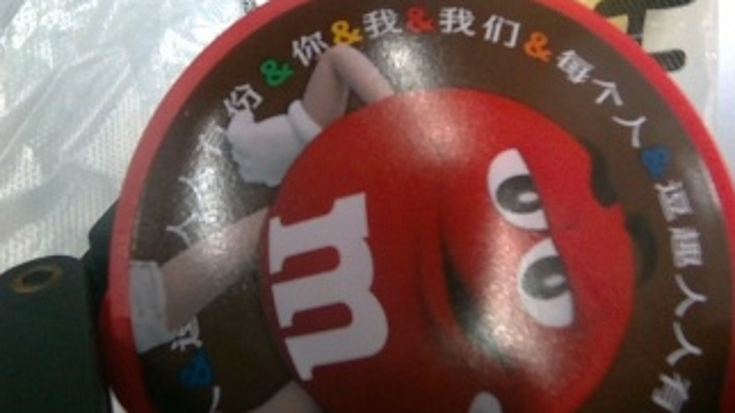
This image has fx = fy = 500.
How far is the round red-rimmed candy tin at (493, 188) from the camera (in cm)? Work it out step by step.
Physical span: about 5.7 cm
Edge pixels: (125, 186), (732, 190)
Span in the image = sqrt((732 - 125)^2 + (190 - 186)^2) = 607 px
Distance from the camera = focal length * physical span / span in the image = 500 * 5.7 / 607 = 4.7 cm
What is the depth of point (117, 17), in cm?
13.5
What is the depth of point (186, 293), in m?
0.04
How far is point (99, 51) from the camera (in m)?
0.13
